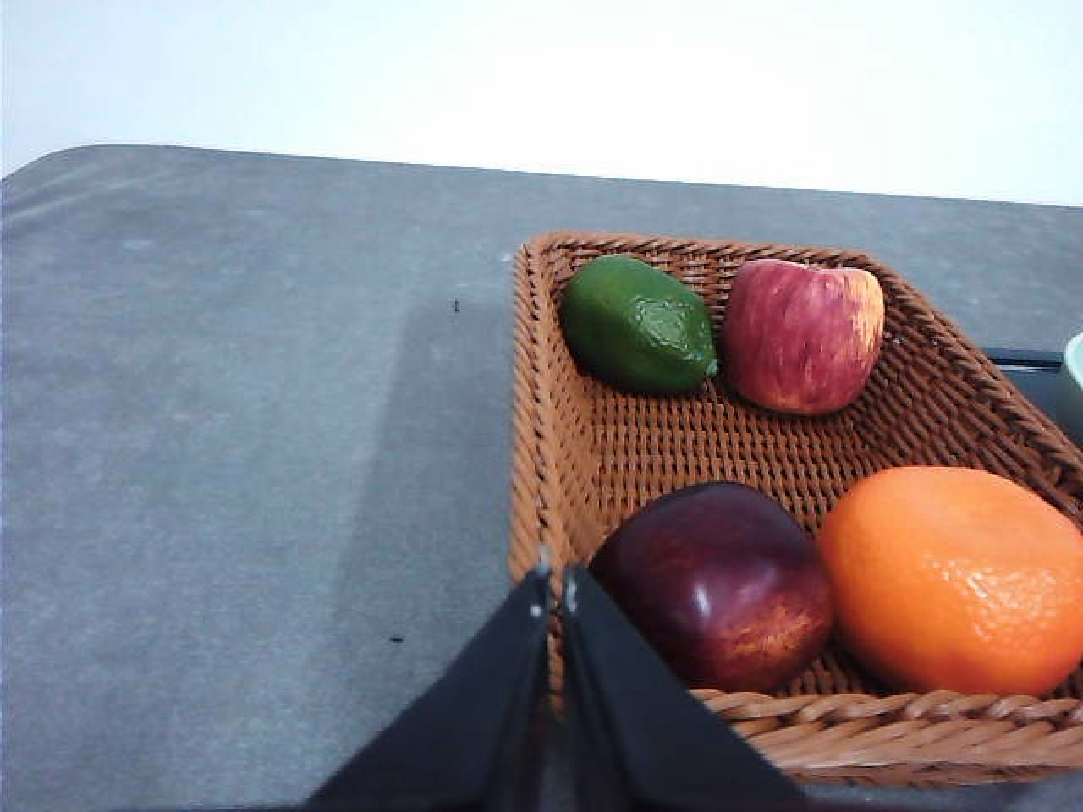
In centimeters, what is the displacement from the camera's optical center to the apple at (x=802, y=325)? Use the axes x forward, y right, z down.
[33.0, 10.3, -3.4]

